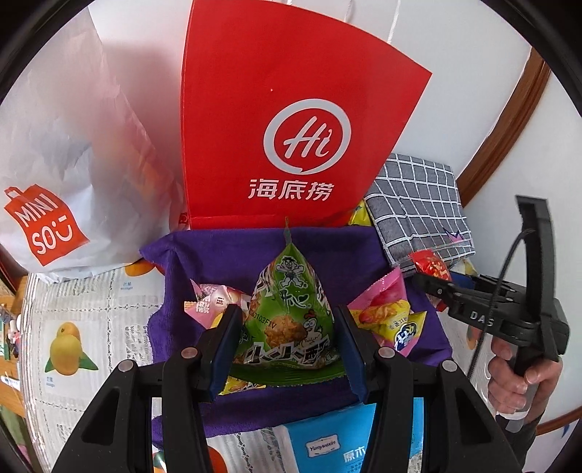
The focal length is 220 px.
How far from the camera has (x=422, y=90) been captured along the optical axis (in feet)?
0.497

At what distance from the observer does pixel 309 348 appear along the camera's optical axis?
99 millimetres

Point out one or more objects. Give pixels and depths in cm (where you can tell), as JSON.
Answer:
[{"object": "blue tissue pack", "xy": [346, 440], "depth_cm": 12.6}, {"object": "green puffed snack packet", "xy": [289, 313], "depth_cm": 9.9}, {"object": "red paper bag", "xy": [291, 120], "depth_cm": 16.3}, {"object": "white plastic shopping bag", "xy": [62, 153]}, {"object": "purple cloth", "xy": [233, 251], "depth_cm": 25.7}, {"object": "fruit-print table cover", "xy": [73, 328]}]

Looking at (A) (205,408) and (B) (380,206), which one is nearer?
(A) (205,408)

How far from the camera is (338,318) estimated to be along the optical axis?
0.347 feet

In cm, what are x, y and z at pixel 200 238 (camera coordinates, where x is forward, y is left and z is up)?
(23.8, 9.7, 1.6)

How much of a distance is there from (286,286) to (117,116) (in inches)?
7.59

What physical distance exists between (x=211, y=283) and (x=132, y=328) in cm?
10.6

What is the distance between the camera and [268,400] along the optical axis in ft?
0.582

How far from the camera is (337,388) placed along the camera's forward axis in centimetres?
19.8

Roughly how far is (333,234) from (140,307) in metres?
0.254

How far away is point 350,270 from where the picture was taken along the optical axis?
0.298 meters

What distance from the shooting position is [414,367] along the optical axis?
0.069 meters

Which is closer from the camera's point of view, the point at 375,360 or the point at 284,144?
the point at 375,360

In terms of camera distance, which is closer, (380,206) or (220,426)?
(220,426)

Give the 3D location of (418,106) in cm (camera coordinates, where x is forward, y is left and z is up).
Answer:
(27.9, -23.1, 25.7)

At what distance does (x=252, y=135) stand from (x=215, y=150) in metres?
0.033

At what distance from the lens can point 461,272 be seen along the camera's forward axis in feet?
1.253
